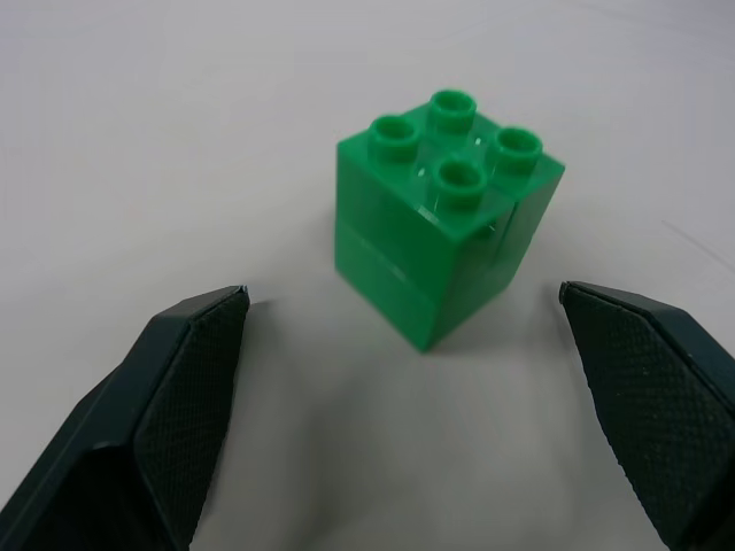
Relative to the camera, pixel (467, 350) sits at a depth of 0.102 m.
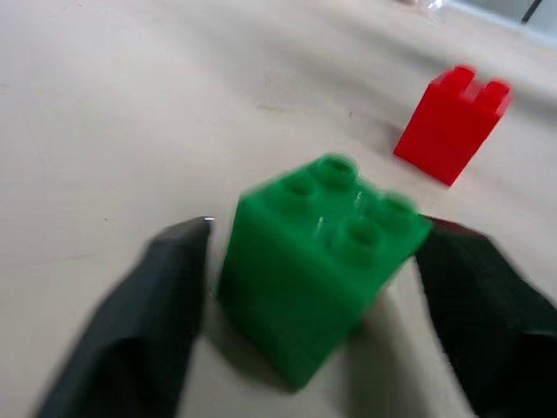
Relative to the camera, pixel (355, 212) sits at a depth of 0.079 m.
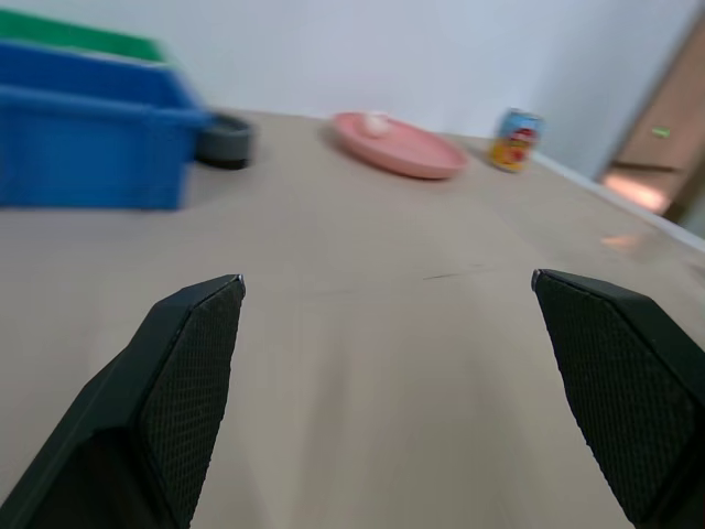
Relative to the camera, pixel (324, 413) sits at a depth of 0.208 m.
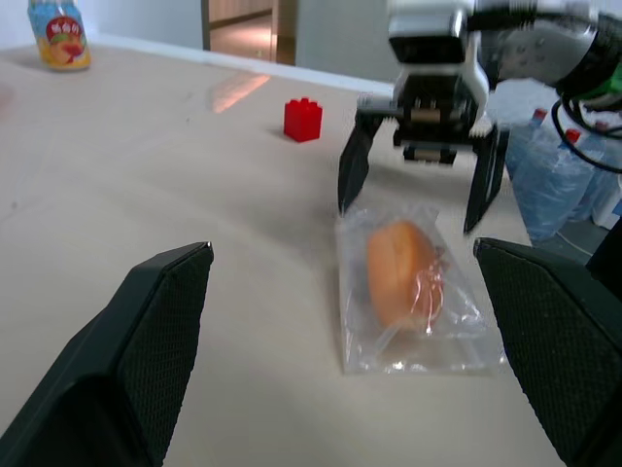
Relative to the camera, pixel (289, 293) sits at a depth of 0.245 m.
